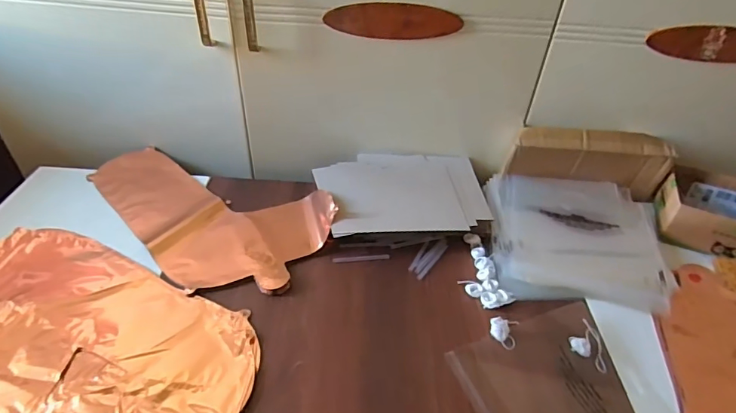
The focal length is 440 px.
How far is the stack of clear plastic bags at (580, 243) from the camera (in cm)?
65.3
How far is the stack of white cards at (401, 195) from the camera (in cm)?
70.3
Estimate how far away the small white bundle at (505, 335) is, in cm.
52.4
